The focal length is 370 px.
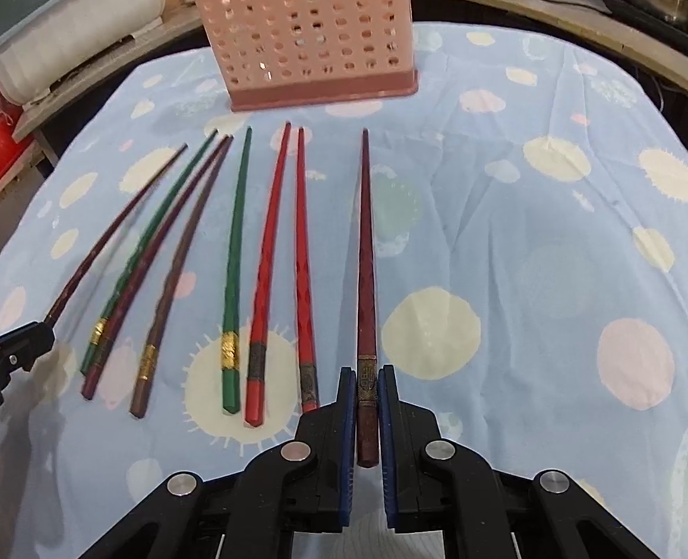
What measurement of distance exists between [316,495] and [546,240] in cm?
17.6

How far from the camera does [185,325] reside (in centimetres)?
19.0

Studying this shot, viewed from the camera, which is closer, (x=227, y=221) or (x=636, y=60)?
(x=227, y=221)

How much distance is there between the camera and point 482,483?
0.204 feet

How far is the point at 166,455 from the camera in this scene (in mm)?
148

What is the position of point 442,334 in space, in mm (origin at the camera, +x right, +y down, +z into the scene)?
(45, 25, 164)

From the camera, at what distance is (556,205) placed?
19.2 cm

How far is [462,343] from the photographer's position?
0.523 feet

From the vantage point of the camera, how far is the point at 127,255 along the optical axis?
23.3 cm

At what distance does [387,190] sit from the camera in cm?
22.3

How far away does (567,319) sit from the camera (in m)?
0.154

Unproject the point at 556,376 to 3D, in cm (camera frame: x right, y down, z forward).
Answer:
(9.4, 4.3, 14.1)

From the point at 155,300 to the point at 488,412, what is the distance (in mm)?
192

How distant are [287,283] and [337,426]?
11.7 centimetres

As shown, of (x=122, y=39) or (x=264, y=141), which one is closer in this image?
(x=264, y=141)

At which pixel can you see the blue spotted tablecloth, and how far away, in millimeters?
(544, 276), 169 millimeters

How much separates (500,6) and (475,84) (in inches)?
14.43

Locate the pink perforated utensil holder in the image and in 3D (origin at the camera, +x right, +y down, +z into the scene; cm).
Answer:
(306, 38), at (-3.4, -19.9, 25.7)

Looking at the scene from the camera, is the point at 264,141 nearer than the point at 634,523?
No
